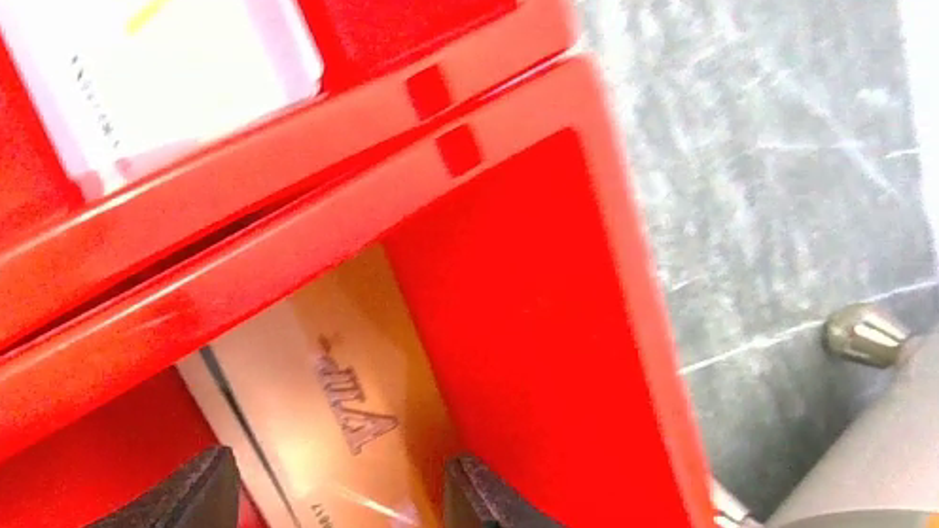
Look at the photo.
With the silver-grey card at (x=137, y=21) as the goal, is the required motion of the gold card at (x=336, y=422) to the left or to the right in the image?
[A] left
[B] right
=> [A]
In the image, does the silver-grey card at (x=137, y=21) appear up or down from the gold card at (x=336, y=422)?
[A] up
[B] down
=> [A]
